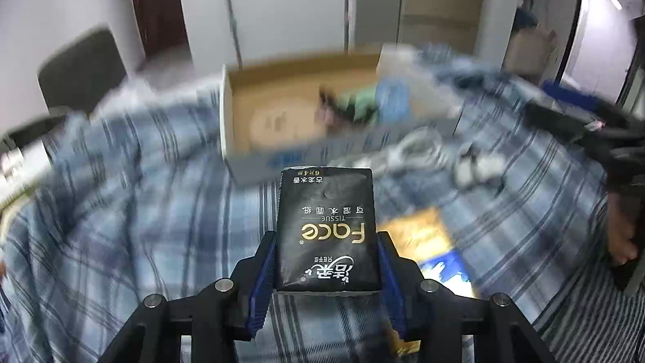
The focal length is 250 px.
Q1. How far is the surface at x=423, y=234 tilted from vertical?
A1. approximately 82 degrees

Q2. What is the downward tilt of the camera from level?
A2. approximately 47 degrees

